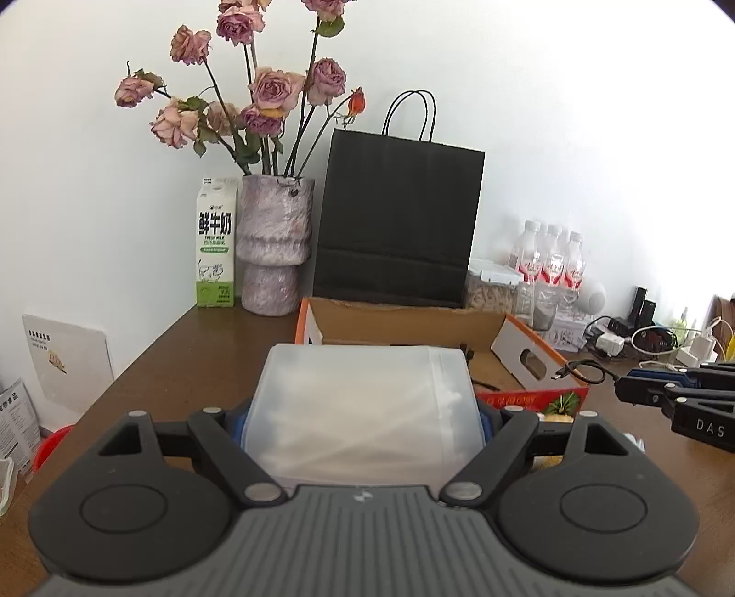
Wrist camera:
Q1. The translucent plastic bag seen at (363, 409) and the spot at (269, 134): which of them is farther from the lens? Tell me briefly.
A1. The spot at (269, 134) lies farther out.

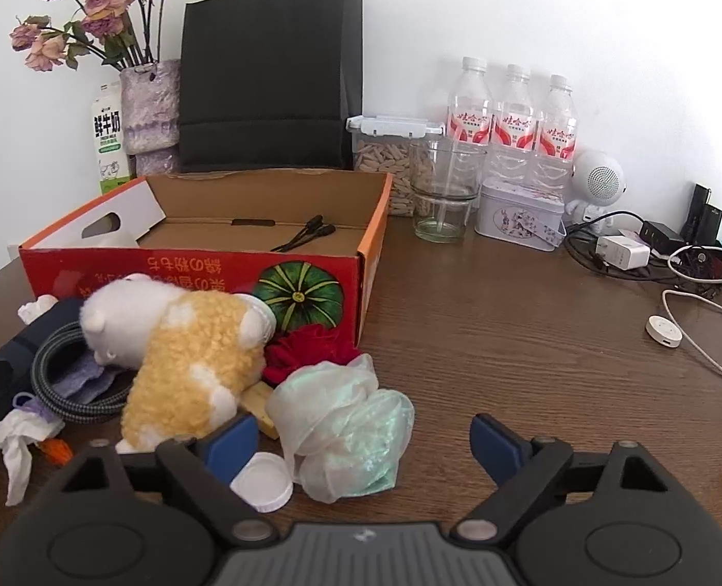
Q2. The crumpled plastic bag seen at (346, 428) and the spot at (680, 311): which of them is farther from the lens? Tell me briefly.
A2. The spot at (680, 311) lies farther out.

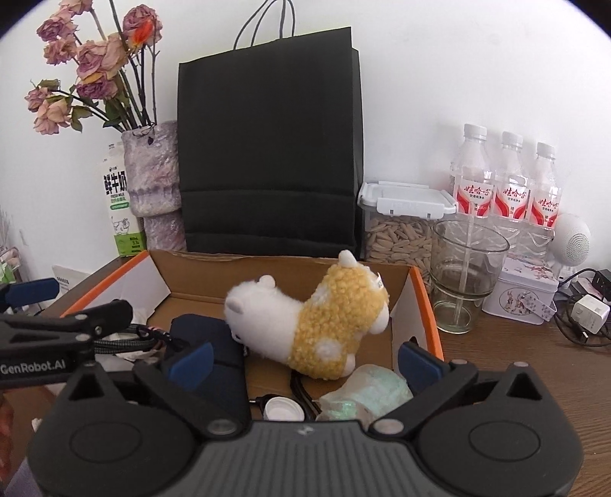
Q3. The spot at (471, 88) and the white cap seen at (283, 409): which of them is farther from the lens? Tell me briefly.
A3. The spot at (471, 88) lies farther out.

